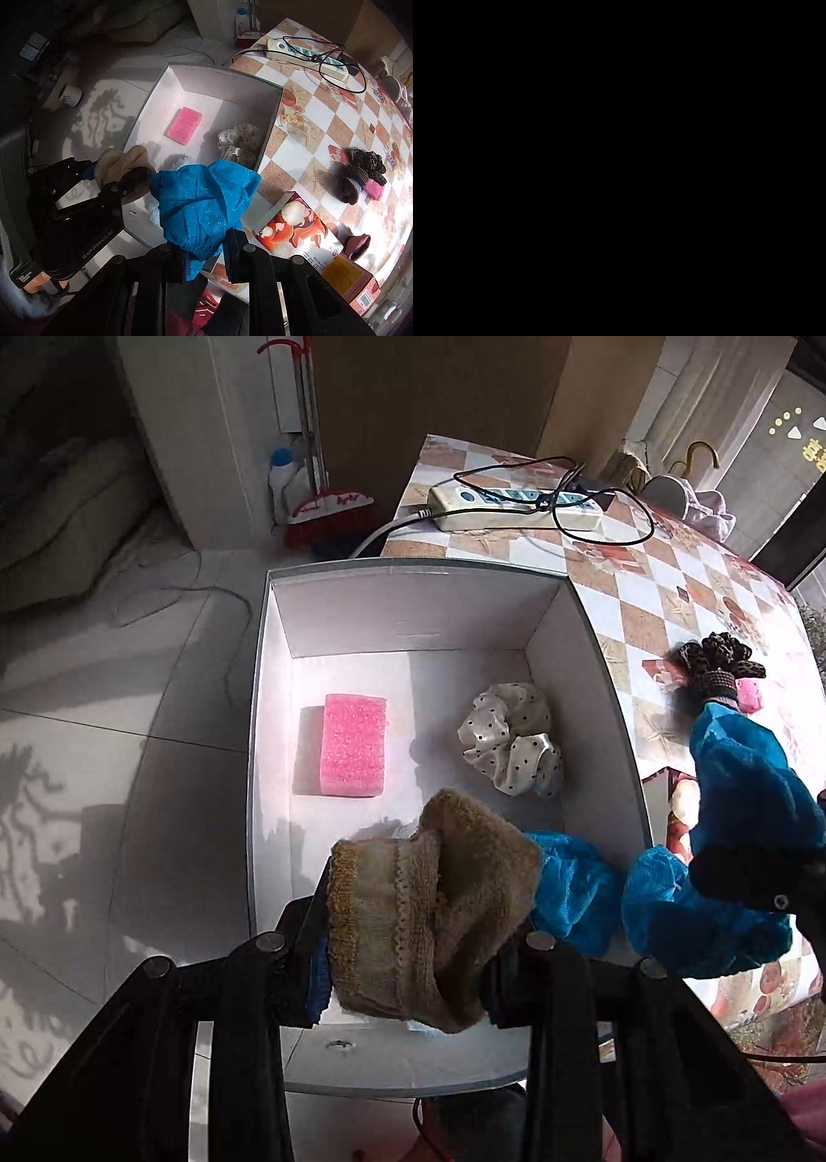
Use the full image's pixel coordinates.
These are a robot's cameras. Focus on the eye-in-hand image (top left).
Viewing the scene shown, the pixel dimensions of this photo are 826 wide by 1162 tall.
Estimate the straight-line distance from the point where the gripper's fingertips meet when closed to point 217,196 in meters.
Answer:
0.046

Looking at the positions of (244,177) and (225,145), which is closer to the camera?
(244,177)

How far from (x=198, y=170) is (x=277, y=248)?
18.8cm

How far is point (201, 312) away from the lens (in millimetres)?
492

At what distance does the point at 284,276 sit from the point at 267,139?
0.531ft

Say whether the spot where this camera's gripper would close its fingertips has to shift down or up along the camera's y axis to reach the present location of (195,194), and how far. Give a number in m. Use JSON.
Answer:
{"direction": "up", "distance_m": 0.027}

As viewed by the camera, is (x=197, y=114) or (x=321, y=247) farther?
(x=197, y=114)

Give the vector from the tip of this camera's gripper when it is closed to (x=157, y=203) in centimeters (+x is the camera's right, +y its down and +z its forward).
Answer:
(-8.9, 1.0, 13.2)

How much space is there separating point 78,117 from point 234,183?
1.917 metres

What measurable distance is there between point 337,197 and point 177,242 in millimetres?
321

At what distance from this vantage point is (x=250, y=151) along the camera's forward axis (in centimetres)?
25.9

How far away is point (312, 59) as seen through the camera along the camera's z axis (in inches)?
8.87

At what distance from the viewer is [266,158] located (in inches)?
10.98

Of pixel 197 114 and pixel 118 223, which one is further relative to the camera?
pixel 197 114

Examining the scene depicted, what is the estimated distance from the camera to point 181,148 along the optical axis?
30.8 cm

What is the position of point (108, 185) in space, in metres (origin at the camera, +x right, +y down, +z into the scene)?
(-0.092, 0.008, 0.126)

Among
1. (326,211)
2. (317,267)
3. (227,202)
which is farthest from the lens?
(326,211)

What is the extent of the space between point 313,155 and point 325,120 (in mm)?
90

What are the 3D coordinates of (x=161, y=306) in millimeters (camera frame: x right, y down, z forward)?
(-18, 50, 44)

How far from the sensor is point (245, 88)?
23.3cm

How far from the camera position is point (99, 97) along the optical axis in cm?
113.6

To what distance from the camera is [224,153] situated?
254 millimetres

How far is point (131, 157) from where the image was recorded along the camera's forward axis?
14.3cm

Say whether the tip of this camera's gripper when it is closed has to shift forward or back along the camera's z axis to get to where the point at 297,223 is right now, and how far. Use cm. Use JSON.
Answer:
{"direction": "forward", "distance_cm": 7.1}

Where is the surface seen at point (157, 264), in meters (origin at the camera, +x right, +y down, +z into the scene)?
(-0.024, 0.043, 0.066)

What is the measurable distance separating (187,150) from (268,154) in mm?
154

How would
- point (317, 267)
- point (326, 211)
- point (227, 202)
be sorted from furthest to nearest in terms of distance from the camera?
point (326, 211)
point (317, 267)
point (227, 202)
